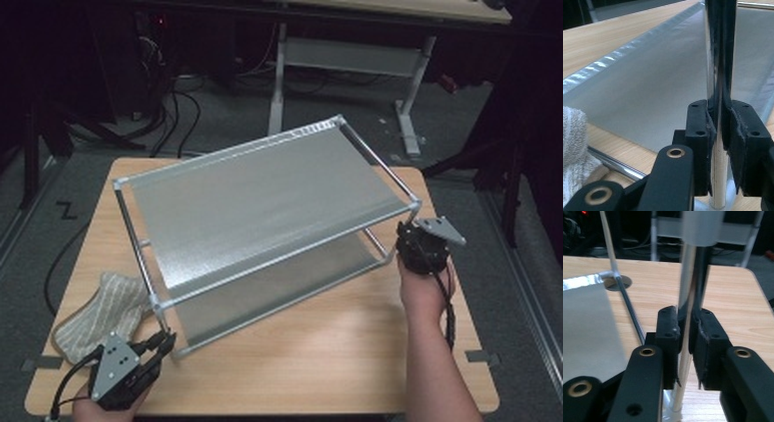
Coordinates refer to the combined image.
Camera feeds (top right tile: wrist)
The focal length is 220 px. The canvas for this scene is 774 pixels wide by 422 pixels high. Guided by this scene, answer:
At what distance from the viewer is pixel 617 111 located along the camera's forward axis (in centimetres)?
26.4

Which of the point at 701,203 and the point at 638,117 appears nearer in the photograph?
the point at 701,203

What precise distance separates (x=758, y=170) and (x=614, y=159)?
0.160 meters

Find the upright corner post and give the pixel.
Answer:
(717,45)

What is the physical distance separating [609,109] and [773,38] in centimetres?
29.2

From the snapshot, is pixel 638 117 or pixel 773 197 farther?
pixel 638 117

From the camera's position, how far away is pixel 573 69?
358 mm

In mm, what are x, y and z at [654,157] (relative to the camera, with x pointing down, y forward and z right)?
(47, 205, -12)

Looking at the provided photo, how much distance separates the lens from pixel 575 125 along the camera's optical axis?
0.183 meters

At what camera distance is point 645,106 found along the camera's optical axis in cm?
26.4

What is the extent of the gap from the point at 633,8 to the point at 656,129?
1807 millimetres

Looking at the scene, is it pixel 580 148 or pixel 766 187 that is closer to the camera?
pixel 766 187

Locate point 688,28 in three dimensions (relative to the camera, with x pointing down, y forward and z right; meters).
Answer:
(-0.155, 0.441, 0.042)

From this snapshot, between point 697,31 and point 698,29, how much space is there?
0.012 metres

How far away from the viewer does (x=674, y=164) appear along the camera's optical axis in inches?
2.60

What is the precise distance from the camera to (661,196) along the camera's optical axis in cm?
5.5

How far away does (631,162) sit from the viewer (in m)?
0.204

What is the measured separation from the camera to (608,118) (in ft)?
0.841
